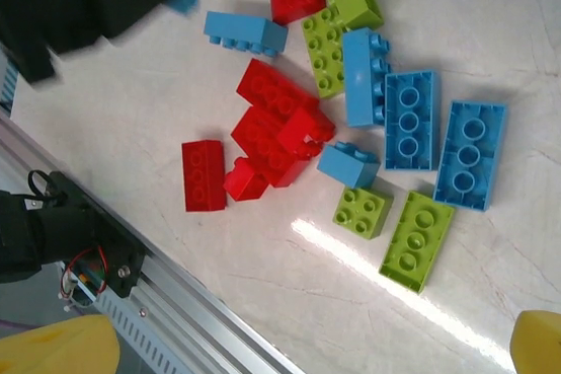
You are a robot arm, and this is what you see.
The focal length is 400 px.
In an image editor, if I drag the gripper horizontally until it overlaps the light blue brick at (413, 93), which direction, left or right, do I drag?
Right

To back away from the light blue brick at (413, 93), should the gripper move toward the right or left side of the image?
Left

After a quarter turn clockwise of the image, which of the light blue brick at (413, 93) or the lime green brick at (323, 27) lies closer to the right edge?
The lime green brick

